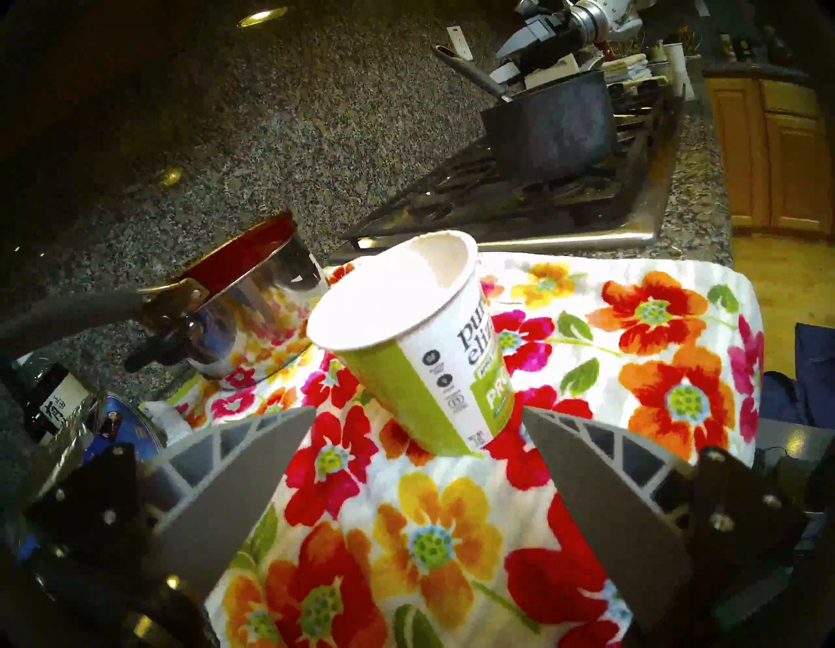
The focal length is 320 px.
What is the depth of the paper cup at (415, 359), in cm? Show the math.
True size ≈ 6.6 cm
Edges: (377, 399), (482, 291)
Apparent size = √((482 - 377)² + (399 - 291)²) = 151 px
Depth = focal length · true size / apparent size = 320 · 6.6 / 151 = 14.0 cm
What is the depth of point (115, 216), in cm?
39.1
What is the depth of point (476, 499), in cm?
14.2
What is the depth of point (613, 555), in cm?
6.1
